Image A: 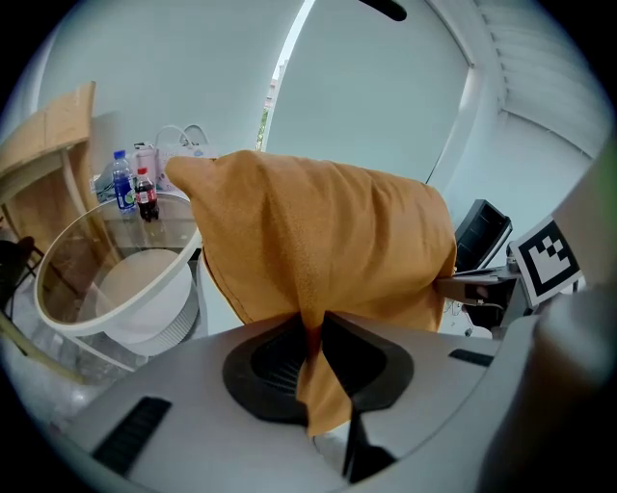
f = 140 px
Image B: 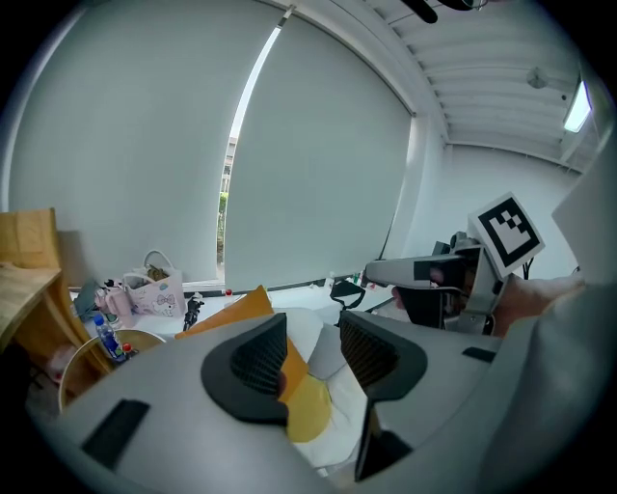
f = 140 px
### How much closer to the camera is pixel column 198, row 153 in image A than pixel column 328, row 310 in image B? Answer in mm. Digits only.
585

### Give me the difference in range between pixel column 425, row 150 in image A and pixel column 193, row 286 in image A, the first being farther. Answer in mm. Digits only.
559

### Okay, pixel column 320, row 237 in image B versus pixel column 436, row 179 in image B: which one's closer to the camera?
pixel column 320, row 237 in image B

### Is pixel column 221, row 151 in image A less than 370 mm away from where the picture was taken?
no

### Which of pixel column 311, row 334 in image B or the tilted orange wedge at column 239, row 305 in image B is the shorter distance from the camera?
tilted orange wedge at column 239, row 305 in image B

